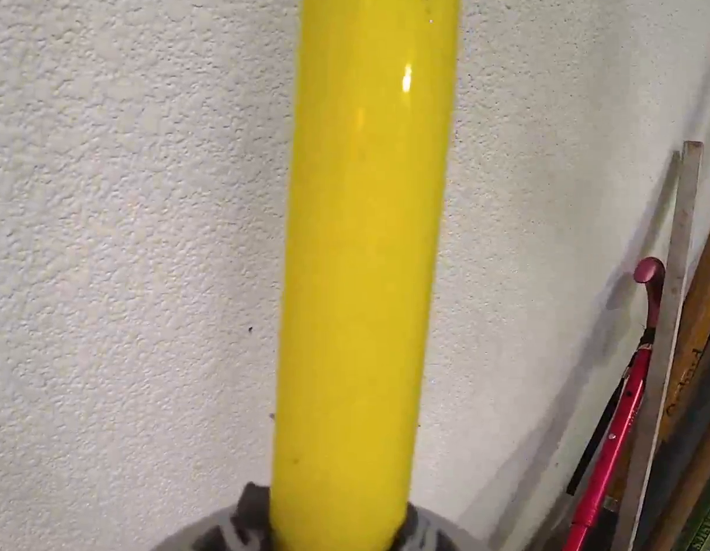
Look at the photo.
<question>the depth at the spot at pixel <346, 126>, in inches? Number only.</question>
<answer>3.9</answer>
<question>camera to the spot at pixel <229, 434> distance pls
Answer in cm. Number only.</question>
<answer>33.5</answer>
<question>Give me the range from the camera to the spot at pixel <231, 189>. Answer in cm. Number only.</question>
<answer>27.7</answer>
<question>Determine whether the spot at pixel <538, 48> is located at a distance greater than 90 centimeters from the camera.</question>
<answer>no</answer>
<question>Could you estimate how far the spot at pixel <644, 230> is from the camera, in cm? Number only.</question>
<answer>59.4</answer>
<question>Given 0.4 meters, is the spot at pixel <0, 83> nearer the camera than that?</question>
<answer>yes</answer>
